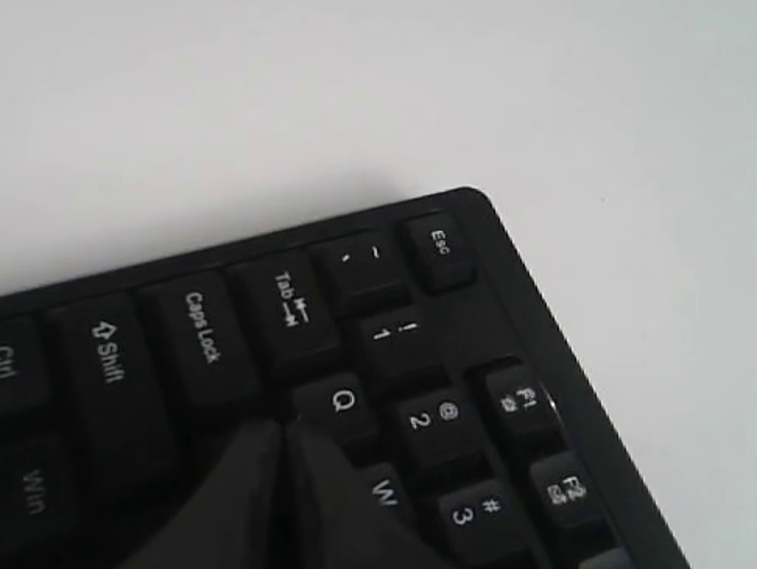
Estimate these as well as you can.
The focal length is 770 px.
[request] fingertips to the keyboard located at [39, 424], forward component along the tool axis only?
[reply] Roughly 0.022 meters.
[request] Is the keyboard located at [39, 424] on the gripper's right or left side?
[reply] Left.
